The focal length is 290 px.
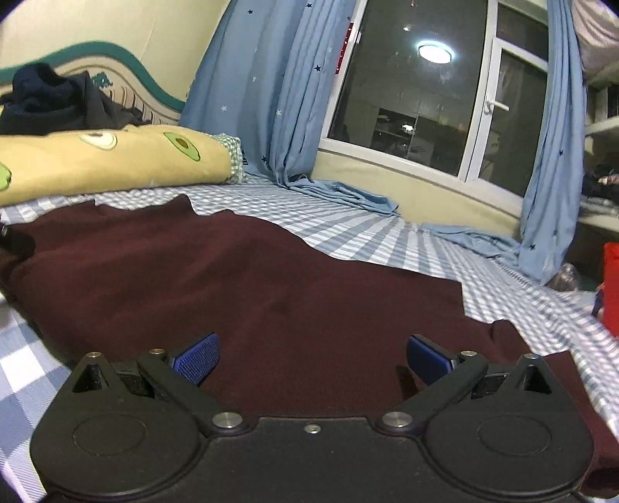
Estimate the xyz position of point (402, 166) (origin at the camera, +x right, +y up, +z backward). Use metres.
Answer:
(0.447, 0.505, -1.357)

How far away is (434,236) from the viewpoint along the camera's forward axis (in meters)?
1.164

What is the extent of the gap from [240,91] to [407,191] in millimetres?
1096

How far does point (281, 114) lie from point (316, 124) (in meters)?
0.182

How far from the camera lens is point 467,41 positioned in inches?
44.32

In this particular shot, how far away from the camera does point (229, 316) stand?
19.0cm

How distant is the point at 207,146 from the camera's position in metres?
0.847

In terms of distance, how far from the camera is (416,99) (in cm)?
134.3

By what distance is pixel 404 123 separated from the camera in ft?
4.582

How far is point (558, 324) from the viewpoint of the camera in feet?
1.446

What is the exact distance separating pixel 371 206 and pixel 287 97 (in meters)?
0.684

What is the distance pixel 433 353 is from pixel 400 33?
188.3 cm

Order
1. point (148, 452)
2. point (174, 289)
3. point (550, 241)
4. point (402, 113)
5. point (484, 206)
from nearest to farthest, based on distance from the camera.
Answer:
point (148, 452), point (174, 289), point (550, 241), point (484, 206), point (402, 113)

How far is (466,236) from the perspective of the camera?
3.905 feet

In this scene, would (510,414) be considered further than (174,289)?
No

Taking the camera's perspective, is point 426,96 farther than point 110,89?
Yes

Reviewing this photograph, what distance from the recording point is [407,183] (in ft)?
4.481

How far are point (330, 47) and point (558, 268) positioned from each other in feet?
4.801

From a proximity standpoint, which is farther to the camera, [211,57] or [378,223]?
[211,57]

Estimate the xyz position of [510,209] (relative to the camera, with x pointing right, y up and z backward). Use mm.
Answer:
(1001, 289, -1206)

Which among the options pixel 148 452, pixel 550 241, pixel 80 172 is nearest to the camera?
pixel 148 452

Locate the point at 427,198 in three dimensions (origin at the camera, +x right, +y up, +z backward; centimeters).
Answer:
(57.1, 34.3, -135.5)

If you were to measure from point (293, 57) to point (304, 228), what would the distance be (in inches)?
44.86
